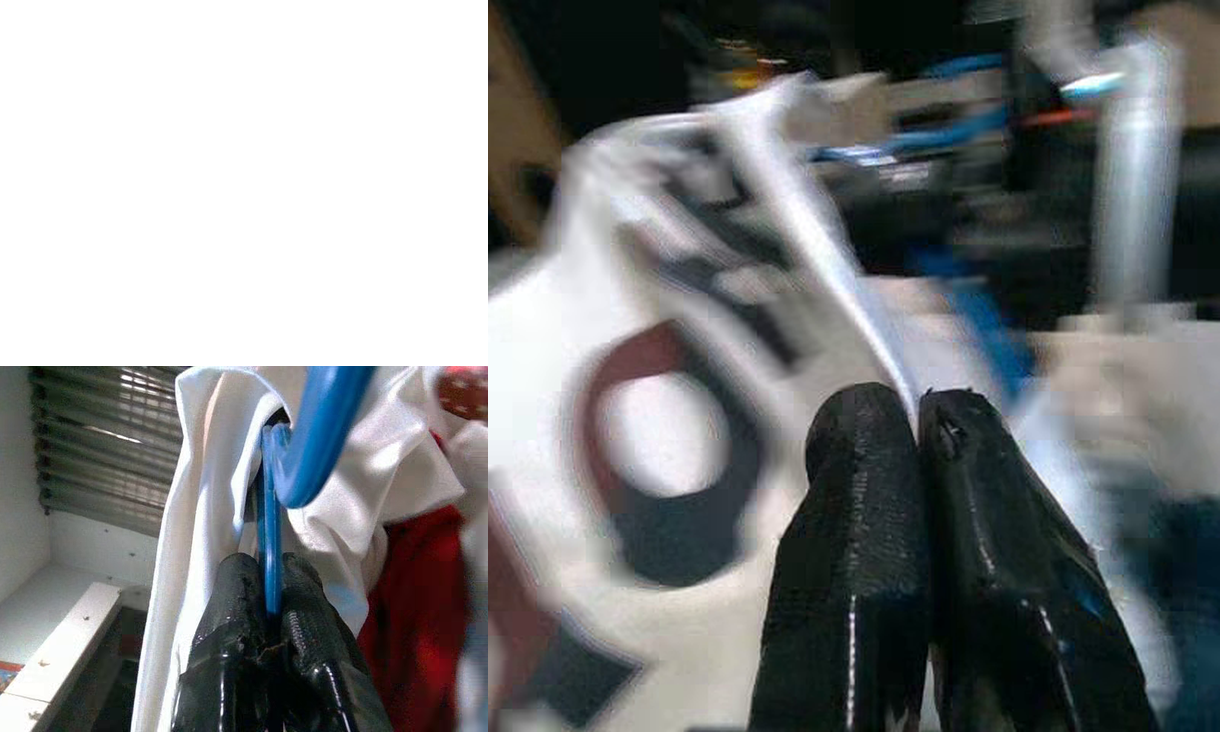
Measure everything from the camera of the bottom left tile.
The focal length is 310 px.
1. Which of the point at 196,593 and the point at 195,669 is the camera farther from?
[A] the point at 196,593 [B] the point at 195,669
A
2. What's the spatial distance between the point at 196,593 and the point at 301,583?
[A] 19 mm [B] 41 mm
B
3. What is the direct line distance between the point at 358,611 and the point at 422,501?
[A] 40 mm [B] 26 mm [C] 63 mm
C
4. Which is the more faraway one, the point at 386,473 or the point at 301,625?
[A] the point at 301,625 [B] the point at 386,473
B
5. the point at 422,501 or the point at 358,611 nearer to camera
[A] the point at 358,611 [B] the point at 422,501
A
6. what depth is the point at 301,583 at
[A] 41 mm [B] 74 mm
B
